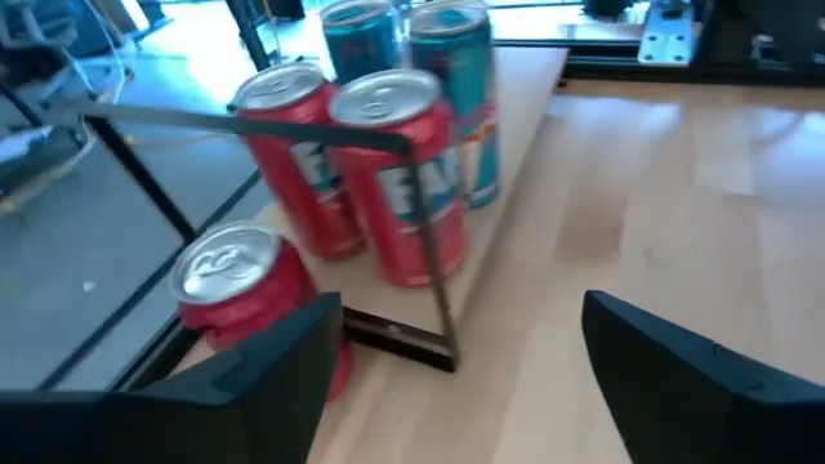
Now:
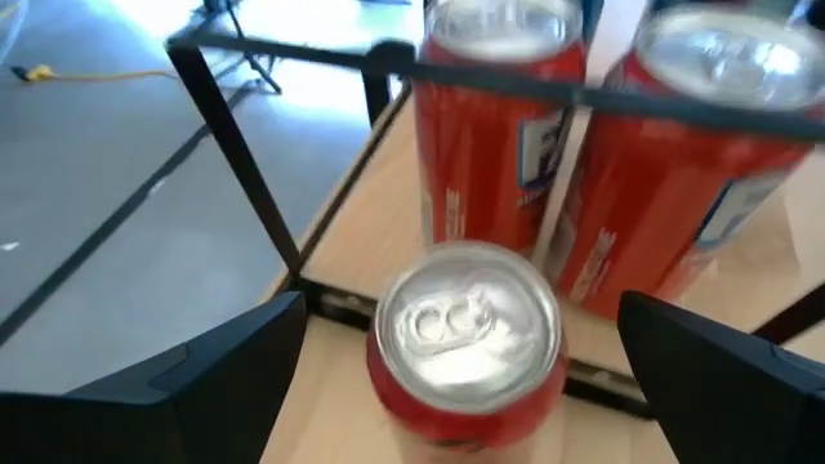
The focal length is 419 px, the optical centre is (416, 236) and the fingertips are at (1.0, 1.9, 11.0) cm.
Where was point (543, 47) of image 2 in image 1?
[293, 95]
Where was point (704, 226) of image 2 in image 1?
[391, 203]
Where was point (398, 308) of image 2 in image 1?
[194, 257]
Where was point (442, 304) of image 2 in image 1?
[214, 253]
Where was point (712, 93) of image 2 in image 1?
[355, 118]
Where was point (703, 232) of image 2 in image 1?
[393, 208]
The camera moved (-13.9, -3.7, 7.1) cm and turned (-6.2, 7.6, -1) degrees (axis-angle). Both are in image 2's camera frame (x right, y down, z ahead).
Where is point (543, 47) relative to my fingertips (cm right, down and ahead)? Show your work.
Same point in image 1: (293, 95)
Lens distortion: small
Corrected for the turn = (293, 95) rotated by (6.2, -7.6, 1) degrees = (226, 31)
Parallax in x = 226 - 543 = -317 px
Pixels from centre = 226 - 416 = -190 px
Depth = (focal length * move right - pixels from centre * move ahead) / parallax = (419 * (-13.9) - (-190) * 7.1) / (-317) = (-5824.1 - (-1349)) / (-317) = -4475.1 / (-317) = 14.1 cm
Right of the camera = (x - centre x) * depth / focal length = (543 - 416) * 14.1 / 419 = 4.3 cm
Down from the camera = (y - centre y) * depth / focal length = (47 - 236) * 14.1 / 419 = -6.4 cm
From the fingertips = (right, down, depth) - fingertips = (4.3, -6.4, 14.1) - (1.0, 1.9, 11.0) = (3.3, -8.3, 3.1) cm
Between the fingers? no
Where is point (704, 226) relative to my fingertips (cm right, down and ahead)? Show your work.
Same point in image 1: (391, 203)
Lens distortion: small
Corrected for the turn = (391, 203) rotated by (6.2, -7.6, 1) degrees = (335, 155)
Parallax in x = 335 - 704 = -369 px
Pixels from centre = 335 - 416 = -81 px
Depth = (focal length * move right - pixels from centre * move ahead) / parallax = (419 * (-13.9) - (-81) * 7.1) / (-369) = (-5824.1 - (-575.1)) / (-369) = -5249 / (-369) = 14.2 cm
Right of the camera ≈ 9.9 cm
Down from the camera ≈ -0.4 cm
From the fingertips = (right, down, depth) - fingertips = (9.9, -0.4, 14.2) - (1.0, 1.9, 11.0) = (8.9, -2.3, 3.2) cm
Between the fingers? no
